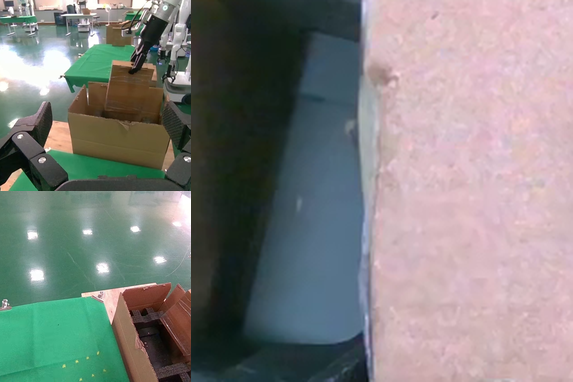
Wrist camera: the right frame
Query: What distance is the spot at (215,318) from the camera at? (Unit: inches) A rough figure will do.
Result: It's about 21 inches away.
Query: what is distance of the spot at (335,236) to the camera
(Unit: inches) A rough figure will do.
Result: It's 20 inches away.
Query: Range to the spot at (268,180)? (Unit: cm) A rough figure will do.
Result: I'd estimate 53 centimetres.
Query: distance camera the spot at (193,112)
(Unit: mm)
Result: Somewhere near 476 millimetres.
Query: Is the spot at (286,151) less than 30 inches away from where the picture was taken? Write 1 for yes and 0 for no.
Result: 1
